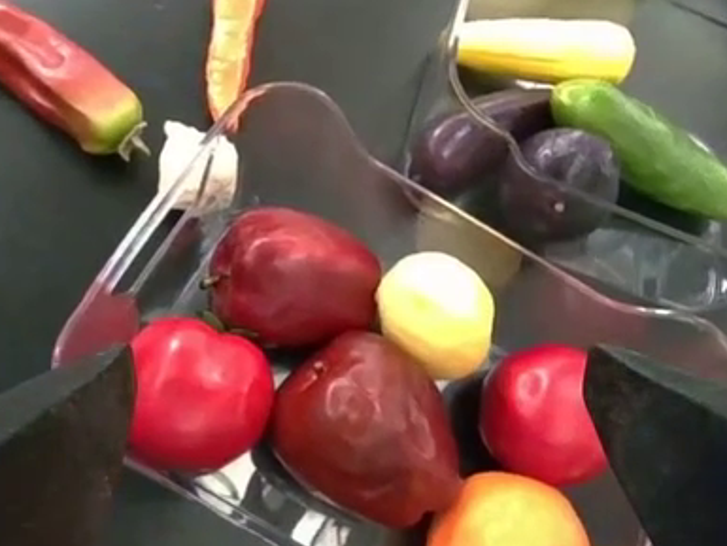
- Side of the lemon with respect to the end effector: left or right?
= right
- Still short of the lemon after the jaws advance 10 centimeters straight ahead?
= Yes.
